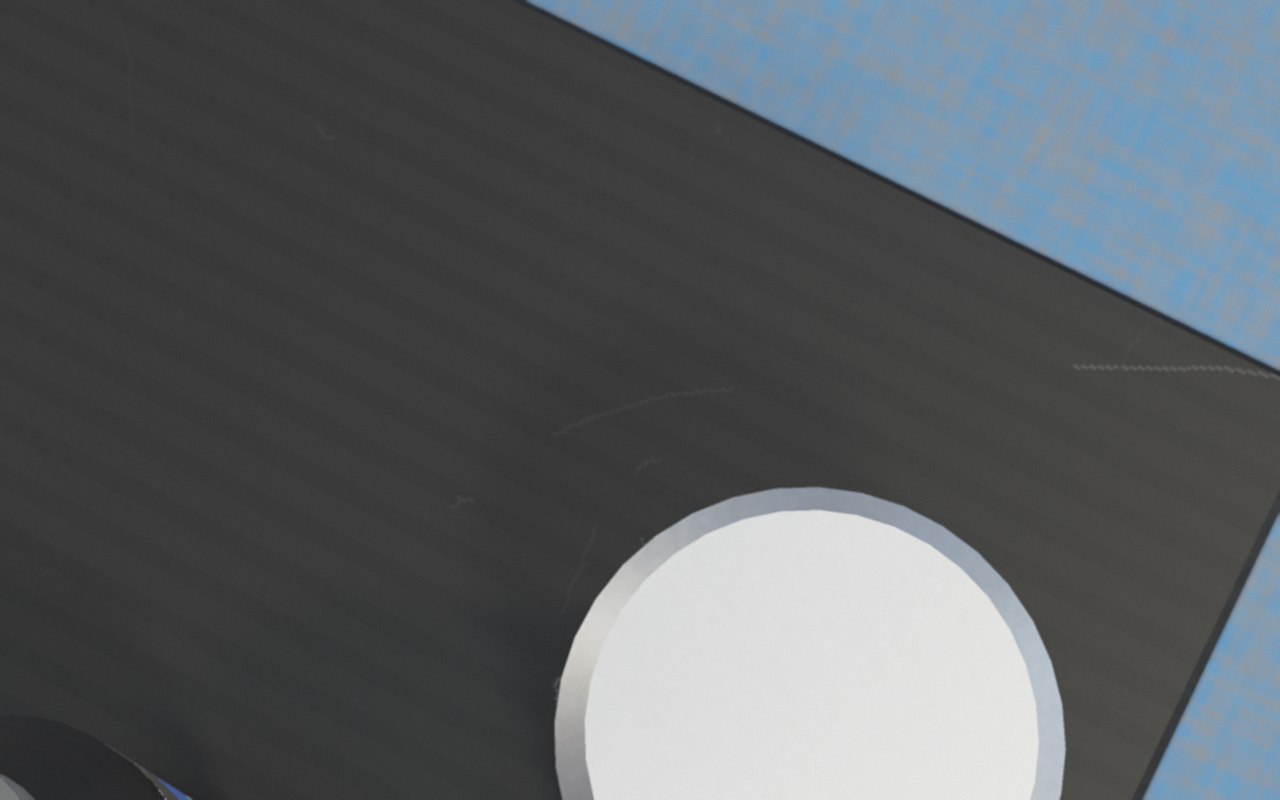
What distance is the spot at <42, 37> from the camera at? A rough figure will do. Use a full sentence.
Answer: The camera sees the spot at <42, 37> at a depth of 0.49 metres.
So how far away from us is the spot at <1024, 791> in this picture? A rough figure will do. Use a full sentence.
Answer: The picture puts the spot at <1024, 791> at a depth of 0.33 metres.
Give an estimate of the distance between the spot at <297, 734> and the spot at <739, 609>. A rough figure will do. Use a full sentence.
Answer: The direct distance between the spot at <297, 734> and the spot at <739, 609> works out to 0.14 metres.
